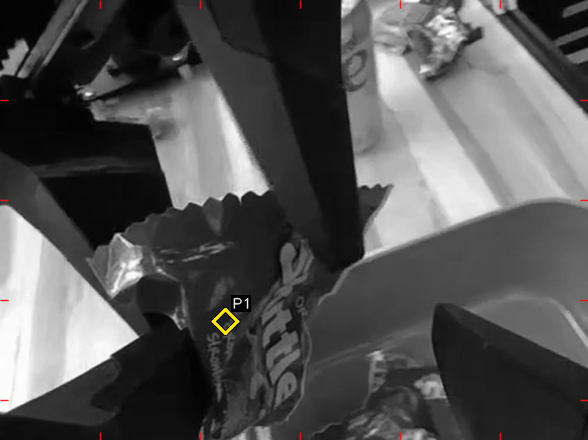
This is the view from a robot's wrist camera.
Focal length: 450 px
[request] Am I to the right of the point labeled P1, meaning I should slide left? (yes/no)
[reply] yes
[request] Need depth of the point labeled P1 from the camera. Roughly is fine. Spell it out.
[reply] nine centimetres
